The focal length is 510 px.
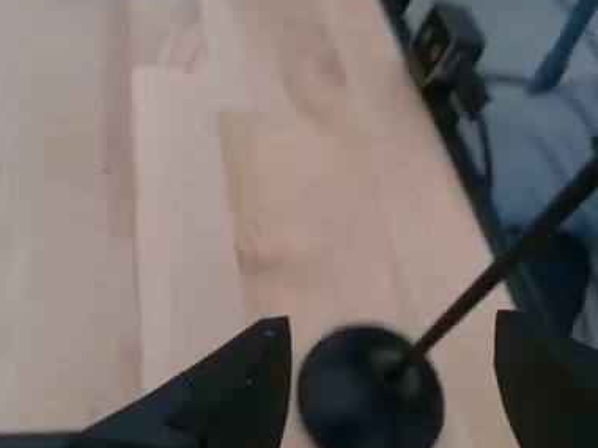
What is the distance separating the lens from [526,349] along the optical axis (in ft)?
0.274

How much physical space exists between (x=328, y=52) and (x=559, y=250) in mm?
551

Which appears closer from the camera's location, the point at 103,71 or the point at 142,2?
the point at 103,71

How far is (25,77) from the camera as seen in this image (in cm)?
29.6

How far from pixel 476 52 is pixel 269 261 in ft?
0.679

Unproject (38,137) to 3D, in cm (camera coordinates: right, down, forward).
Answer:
(-13.1, -4.4, 27.4)

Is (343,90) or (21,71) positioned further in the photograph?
(343,90)

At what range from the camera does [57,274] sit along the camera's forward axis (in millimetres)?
233

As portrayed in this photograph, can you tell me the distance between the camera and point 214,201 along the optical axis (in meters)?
0.276

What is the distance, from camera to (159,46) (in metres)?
0.339

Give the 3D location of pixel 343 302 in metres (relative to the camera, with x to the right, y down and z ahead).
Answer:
(0.023, 0.040, 0.258)

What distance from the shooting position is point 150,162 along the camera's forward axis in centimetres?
28.1

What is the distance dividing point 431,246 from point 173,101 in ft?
0.573

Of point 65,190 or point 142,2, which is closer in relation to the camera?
point 65,190

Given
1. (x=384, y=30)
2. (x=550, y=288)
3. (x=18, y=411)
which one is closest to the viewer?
(x=18, y=411)

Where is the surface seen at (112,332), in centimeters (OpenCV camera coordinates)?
(-7.8, 4.6, 22.3)

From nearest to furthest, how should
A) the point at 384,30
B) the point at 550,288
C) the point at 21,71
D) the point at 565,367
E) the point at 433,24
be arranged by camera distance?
the point at 565,367 < the point at 21,71 < the point at 433,24 < the point at 384,30 < the point at 550,288

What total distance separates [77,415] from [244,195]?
134 millimetres

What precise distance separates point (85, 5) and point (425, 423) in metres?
0.323

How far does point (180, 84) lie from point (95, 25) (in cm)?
6.7

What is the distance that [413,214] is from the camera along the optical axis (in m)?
0.306

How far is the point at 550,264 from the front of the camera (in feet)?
2.387

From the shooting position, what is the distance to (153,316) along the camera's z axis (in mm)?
231
